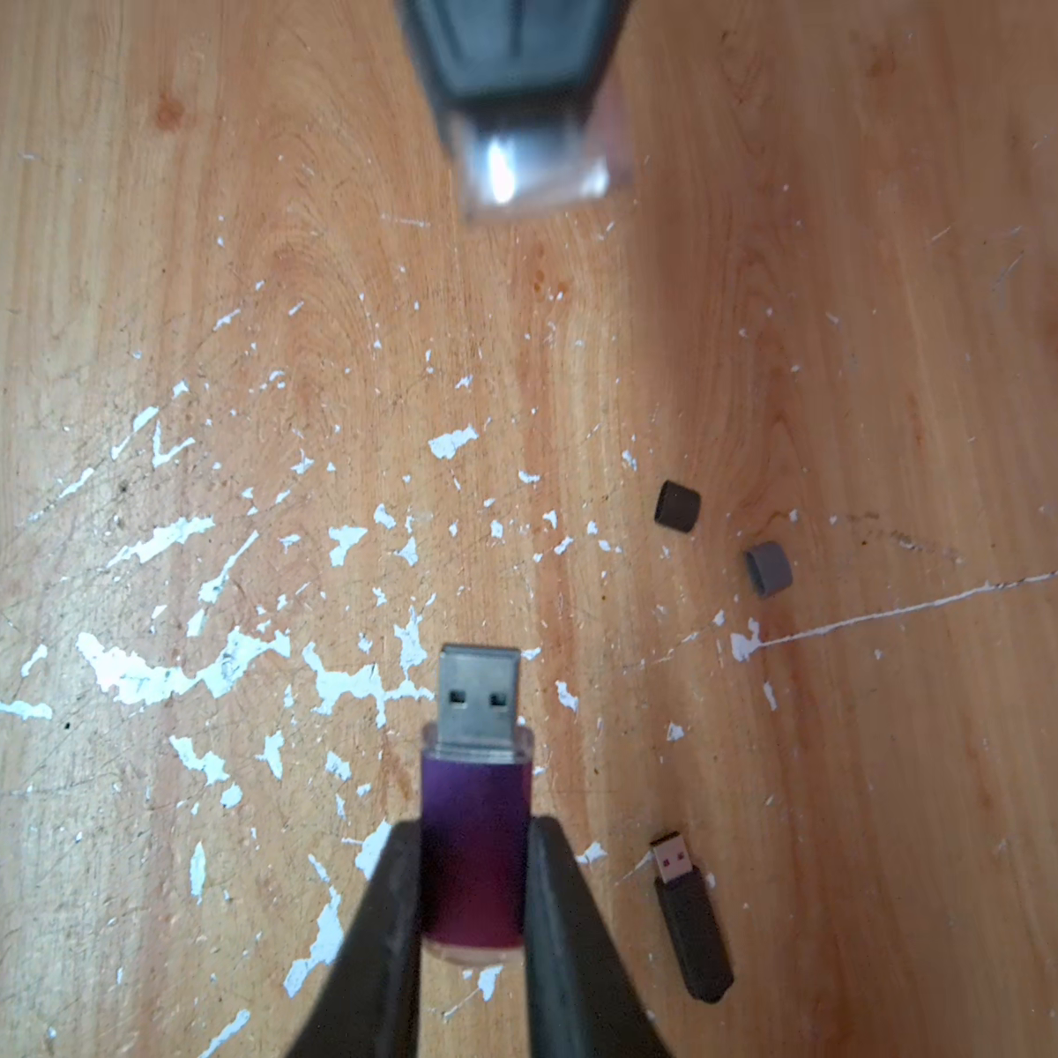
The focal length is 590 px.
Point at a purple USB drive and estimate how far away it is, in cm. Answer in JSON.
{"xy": [478, 747], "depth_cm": 9.3}
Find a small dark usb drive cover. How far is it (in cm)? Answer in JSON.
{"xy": [683, 894], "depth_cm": 21.6}
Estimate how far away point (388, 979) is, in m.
0.067
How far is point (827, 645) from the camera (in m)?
0.248
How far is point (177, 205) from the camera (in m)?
0.242
